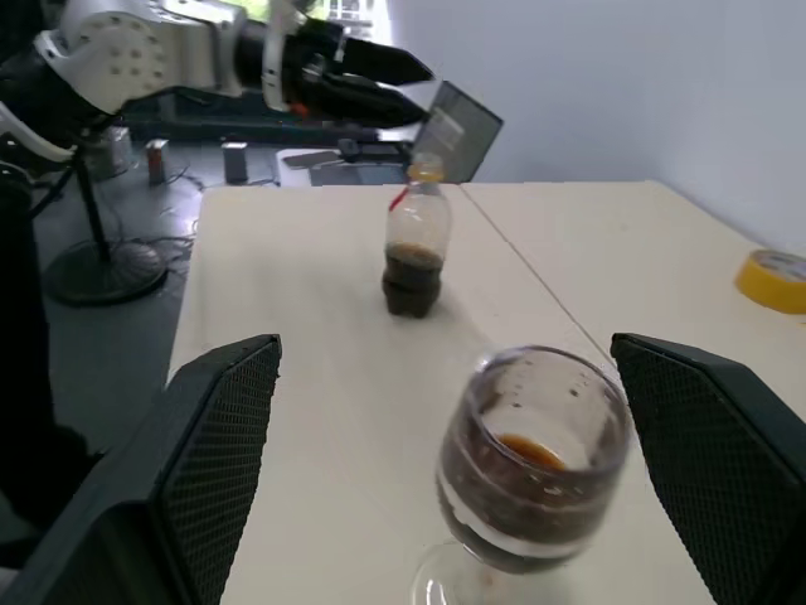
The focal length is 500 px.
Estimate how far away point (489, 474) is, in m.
0.171
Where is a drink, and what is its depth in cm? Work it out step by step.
Location: (412, 284)
Edge pixels: (383, 277), (439, 282)
Span in pixels = √((439 - 383)² + (282 - 277)²) = 56 px
True span ≈ 5.4 cm
Depth = focal length · true span / span in pixels = 500 · 5.4 / 56 = 48.2 cm
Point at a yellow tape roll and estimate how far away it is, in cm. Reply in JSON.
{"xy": [771, 277], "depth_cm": 54.9}
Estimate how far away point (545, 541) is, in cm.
17.2
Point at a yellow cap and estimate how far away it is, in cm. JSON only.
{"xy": [426, 175], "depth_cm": 43.1}
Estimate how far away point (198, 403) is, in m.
0.068
